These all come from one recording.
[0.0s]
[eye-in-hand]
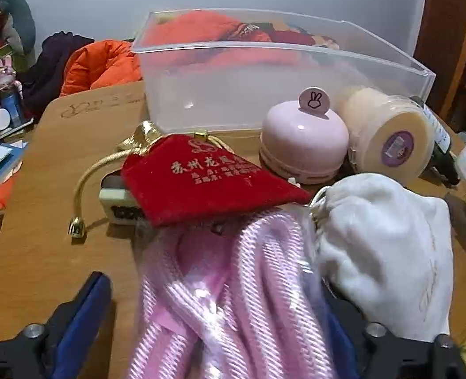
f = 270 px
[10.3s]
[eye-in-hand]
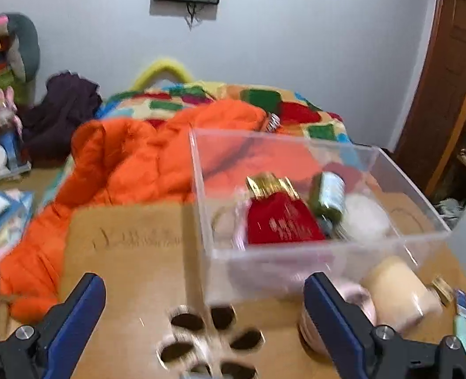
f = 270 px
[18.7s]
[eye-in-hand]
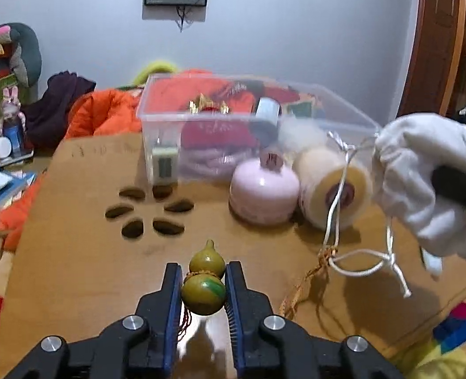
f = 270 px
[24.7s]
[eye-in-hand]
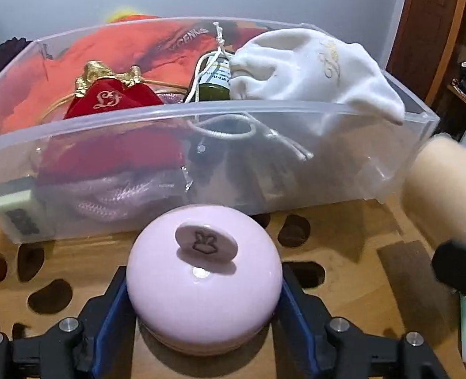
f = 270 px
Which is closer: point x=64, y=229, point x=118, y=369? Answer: point x=118, y=369
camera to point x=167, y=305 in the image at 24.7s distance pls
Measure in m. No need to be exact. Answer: 0.08
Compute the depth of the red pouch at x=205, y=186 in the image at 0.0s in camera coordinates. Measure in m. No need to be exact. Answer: 0.10
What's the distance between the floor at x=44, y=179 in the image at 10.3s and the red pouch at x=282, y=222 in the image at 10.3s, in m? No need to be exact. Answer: 0.81
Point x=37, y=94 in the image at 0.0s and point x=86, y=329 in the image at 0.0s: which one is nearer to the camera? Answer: point x=86, y=329 in the image at 0.0s
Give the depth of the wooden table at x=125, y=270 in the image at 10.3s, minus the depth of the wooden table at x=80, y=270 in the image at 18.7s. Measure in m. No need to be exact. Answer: 0.04
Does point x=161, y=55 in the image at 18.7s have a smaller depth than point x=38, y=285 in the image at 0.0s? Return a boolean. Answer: false
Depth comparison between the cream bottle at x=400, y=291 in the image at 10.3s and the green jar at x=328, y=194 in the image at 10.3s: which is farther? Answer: green jar
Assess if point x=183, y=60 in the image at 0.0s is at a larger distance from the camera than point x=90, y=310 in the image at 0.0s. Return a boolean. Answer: true
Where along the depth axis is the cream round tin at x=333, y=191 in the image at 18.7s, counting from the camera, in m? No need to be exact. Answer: 0.21
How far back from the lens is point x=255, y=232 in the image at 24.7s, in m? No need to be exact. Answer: 0.10
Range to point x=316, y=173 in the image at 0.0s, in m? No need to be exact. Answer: 0.17
